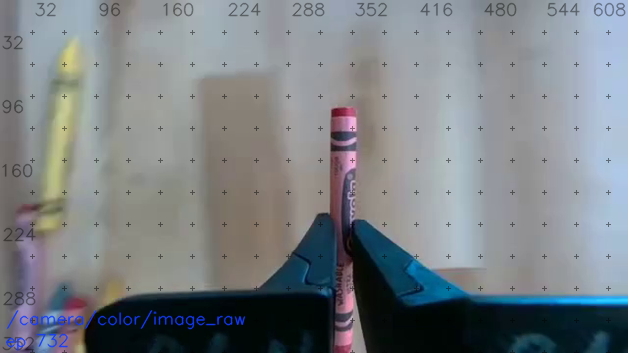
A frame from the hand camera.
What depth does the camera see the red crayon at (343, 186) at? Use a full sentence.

The red crayon at (343, 186) lies at roughly 9.9 cm from the camera.

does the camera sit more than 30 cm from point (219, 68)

Nope.

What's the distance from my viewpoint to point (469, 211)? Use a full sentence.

The range from the camera to point (469, 211) is 15.7 cm.

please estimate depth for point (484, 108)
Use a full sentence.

In camera coordinates, point (484, 108) has a depth of 15.7 cm.

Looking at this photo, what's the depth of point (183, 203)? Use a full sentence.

The distance between the camera and point (183, 203) comes out to 15.9 cm.

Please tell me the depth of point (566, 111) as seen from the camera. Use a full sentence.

The distance between the camera and point (566, 111) comes out to 15.7 cm.

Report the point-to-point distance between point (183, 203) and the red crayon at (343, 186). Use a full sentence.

As the crow flies, point (183, 203) to the red crayon at (343, 186) is 9.7 cm.

